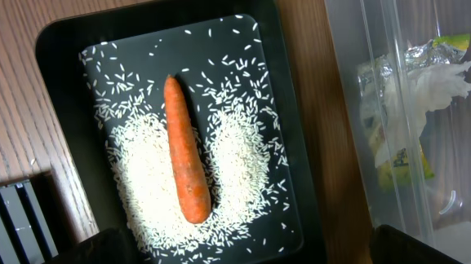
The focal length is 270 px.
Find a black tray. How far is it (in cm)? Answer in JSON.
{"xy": [70, 35], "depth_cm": 21.4}
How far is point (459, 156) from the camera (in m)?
0.291
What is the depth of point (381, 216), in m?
0.282
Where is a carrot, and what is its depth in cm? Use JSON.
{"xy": [188, 172], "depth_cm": 24.0}
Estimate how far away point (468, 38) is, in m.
0.229
